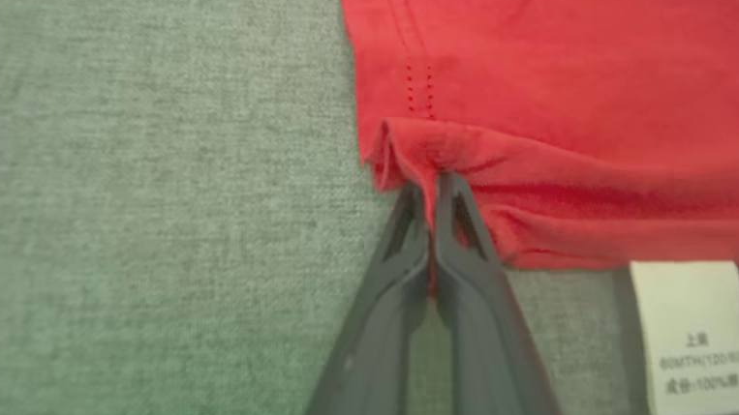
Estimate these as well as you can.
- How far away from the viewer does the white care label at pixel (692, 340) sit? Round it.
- Depth: 9 cm.
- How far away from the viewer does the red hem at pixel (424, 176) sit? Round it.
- Depth: 10 cm.
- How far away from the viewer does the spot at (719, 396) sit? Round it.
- Depth: 9 cm.
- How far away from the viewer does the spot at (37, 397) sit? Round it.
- Depth: 9 cm.
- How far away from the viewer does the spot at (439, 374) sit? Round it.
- Depth: 9 cm.
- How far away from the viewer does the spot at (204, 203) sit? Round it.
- Depth: 10 cm.
